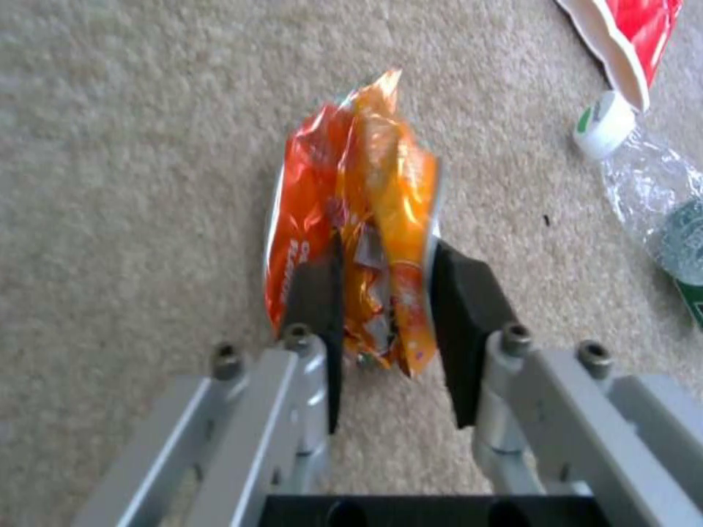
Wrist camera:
At what distance from the camera does point (405,66) appear? Tell me briefly.
Answer: From where the picture was taken, point (405,66) is about 0.216 m away.
At what distance from the camera does the red wrapper @ (634,28) appear? Tell me briefly.
Answer: From where the picture was taken, the red wrapper @ (634,28) is about 0.317 m away.
At what distance from the camera does the orange packet @ (351,190) appear? Tell me briefly.
Answer: From where the picture was taken, the orange packet @ (351,190) is about 0.126 m away.
At what distance from the camera does point (8,437) appear? Tell me briefly.
Answer: From where the picture was taken, point (8,437) is about 0.103 m away.
At what distance from the camera does point (96,281) appear? Tell me briefly.
Answer: From where the picture was taken, point (96,281) is about 0.121 m away.
At what distance from the camera does point (127,124) appear? Tell me briefly.
Answer: From where the picture was taken, point (127,124) is about 0.137 m away.
farther from camera: point (302,342) or point (408,245)? Tell me briefly.
Answer: Comparing point (408,245) and point (302,342), the more distant object is point (408,245).
What is the distance between the camera and point (164,458)? Tell me briefly.
Answer: The distance between the lens and point (164,458) is 0.061 m.
